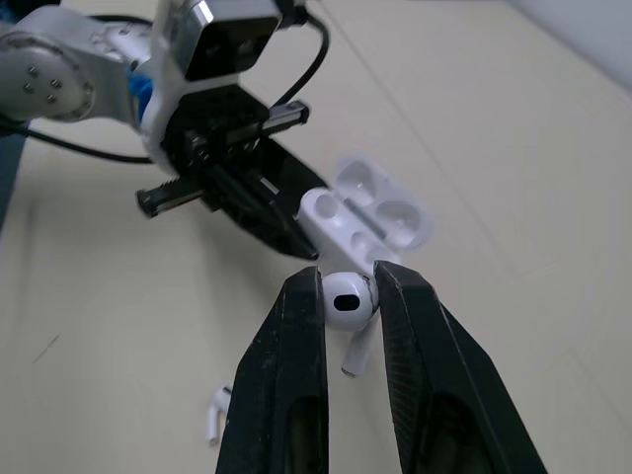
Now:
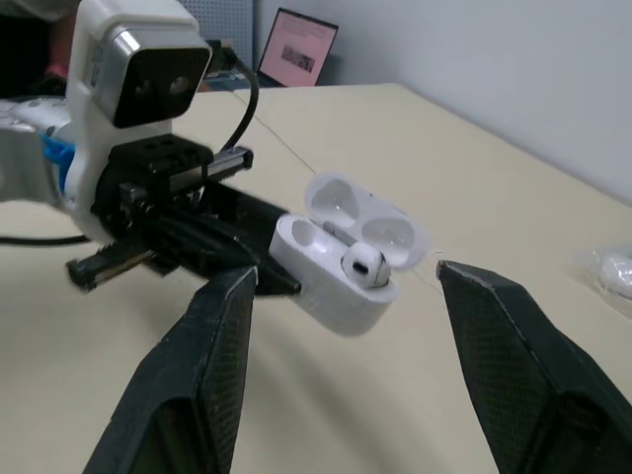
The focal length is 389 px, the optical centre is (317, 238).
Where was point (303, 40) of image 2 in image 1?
out of view
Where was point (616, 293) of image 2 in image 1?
out of view
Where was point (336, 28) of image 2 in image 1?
out of view
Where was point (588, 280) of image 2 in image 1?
out of view
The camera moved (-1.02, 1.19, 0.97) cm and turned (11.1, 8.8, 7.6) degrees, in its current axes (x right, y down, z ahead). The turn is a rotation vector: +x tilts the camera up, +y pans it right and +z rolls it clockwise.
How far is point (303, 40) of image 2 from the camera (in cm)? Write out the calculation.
Match in image 1: out of view, so can't triangulate
Estimated depth ≈ 107.5 cm
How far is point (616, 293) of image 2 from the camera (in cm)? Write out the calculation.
Match in image 1: out of view, so can't triangulate
Estimated depth ≈ 37.6 cm
